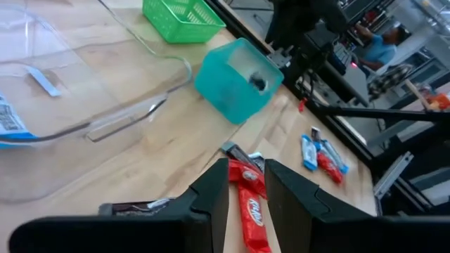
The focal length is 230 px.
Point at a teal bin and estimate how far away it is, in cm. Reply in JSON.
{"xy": [240, 78], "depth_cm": 34.3}
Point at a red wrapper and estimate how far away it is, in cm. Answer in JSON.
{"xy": [254, 228], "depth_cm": 26.8}
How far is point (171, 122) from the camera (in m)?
0.31
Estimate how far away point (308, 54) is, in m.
0.59
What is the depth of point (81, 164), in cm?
21.4
